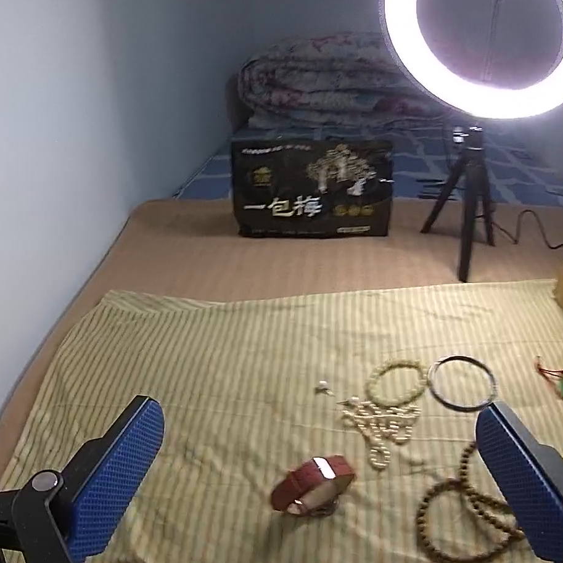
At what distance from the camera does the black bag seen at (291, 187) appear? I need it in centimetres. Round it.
54 cm
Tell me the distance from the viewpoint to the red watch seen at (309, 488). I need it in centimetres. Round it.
23 cm
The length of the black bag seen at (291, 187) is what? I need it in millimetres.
232 mm
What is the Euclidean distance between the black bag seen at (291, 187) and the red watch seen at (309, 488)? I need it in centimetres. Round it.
42 cm
